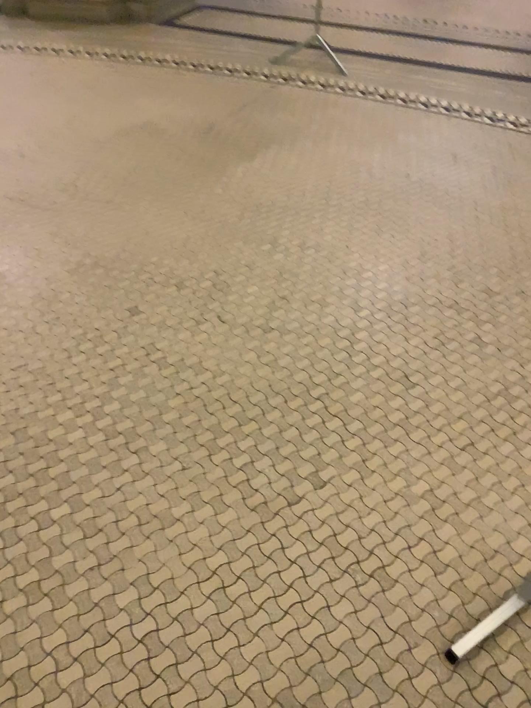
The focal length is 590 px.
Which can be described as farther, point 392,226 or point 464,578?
point 392,226

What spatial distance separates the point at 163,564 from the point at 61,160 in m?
2.14

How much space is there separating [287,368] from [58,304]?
82cm

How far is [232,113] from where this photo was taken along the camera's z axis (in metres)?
3.26

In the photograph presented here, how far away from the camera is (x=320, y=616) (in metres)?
1.22

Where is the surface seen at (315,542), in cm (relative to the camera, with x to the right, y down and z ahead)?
(12, 45, 134)

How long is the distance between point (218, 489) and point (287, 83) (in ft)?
9.73

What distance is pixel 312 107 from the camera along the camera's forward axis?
3.33 meters

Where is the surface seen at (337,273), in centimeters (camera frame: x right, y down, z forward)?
(27, -26, 213)

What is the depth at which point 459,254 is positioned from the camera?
88.4 inches

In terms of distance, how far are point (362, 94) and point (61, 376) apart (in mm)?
2670

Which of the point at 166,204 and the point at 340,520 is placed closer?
the point at 340,520

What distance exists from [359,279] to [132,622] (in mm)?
1358

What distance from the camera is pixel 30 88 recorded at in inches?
137

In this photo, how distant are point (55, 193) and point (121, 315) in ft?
3.03

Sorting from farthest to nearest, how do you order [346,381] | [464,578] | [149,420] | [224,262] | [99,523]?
[224,262], [346,381], [149,420], [99,523], [464,578]

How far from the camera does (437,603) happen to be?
124 cm

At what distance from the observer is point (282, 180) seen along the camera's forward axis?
8.73ft

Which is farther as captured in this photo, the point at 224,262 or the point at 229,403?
the point at 224,262

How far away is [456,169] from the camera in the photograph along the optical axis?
2787mm

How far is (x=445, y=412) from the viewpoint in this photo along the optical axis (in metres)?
1.64

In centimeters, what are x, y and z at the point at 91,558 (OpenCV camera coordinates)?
(-38, 47, 130)

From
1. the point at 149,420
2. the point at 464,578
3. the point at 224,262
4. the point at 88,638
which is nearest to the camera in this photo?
the point at 88,638
